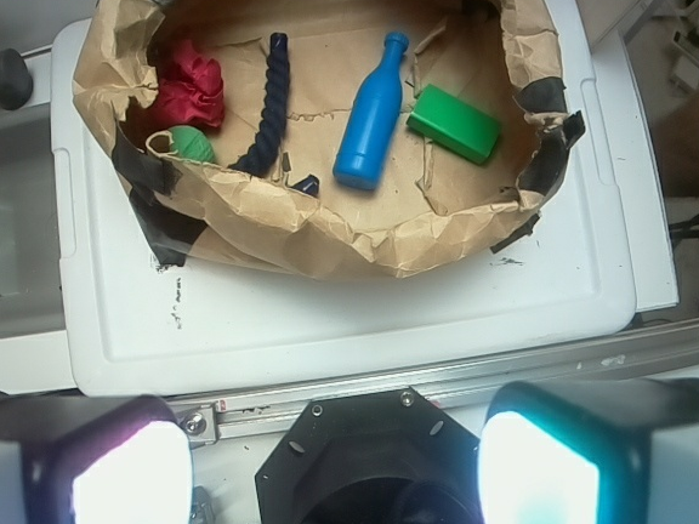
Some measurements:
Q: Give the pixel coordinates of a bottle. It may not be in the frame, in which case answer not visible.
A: (x=369, y=115)
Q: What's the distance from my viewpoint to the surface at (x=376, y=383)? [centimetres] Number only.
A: 27.4
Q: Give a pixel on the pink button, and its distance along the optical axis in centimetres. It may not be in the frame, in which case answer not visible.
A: not visible
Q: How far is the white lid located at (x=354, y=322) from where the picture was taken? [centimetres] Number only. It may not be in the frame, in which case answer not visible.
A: 27.9
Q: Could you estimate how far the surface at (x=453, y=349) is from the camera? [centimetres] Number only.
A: 28.0
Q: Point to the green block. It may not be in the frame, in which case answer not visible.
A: (x=454, y=123)
